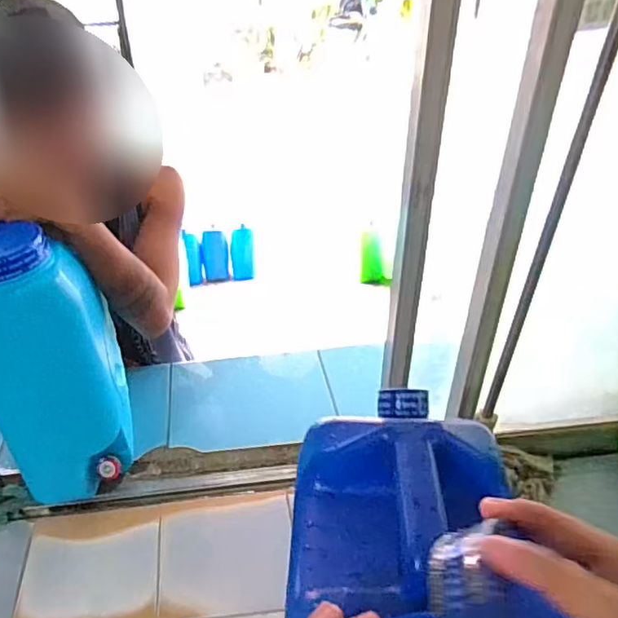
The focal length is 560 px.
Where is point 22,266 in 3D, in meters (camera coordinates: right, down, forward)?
(-0.328, -0.046, 0.606)

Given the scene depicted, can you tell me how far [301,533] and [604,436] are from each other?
0.662 metres

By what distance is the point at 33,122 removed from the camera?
76.6 cm

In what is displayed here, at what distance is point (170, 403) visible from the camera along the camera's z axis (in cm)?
99.8

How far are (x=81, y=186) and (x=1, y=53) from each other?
19.0 cm

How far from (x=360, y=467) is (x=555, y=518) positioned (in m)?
0.166

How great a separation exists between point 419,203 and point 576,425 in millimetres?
472

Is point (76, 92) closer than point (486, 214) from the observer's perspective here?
No

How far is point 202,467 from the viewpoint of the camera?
889 millimetres

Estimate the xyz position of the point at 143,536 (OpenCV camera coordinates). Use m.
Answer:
(-0.261, 0.354, 0.795)

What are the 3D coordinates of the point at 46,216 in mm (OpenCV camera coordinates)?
(-383, -128, 786)

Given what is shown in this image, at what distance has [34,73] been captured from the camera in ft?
2.484

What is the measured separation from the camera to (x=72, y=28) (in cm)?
80.0

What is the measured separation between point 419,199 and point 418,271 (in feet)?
0.301

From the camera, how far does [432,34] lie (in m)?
0.597

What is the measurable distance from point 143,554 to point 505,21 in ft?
2.566

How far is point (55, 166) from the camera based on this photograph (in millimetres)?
798

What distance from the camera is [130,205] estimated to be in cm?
92.5

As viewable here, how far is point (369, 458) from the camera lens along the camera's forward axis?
397 mm
